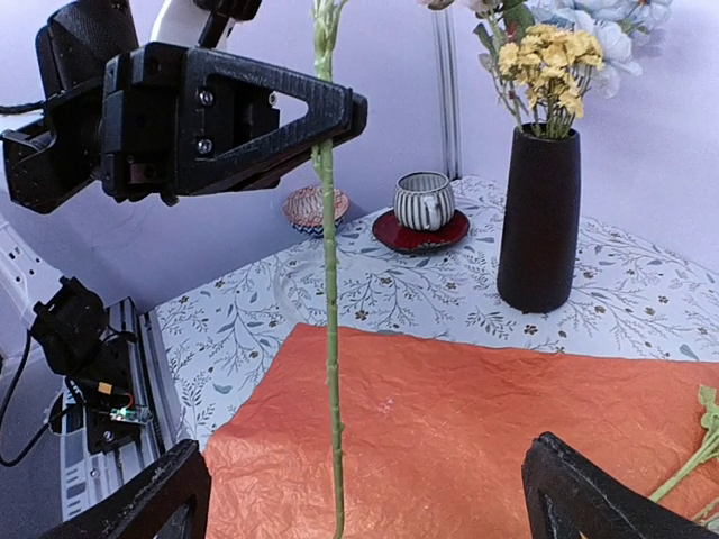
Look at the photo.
Please tell me the depth of the spot at 658,226 as seen from the camera. No need to be exact.
=> 19 inches
How far off is the spot at 169,93 from whoever took this picture? No need to be exact.
=> 6 inches
Please report the distance between the lens and the spot at 263,285. No need to be exact.
=> 22 inches
Could you estimate how far the spot at 662,371 is from the camera? No need to be exact.
=> 12 inches
Give me the range from the camera to the spot at 187,471. No need to be exact.
=> 3 inches
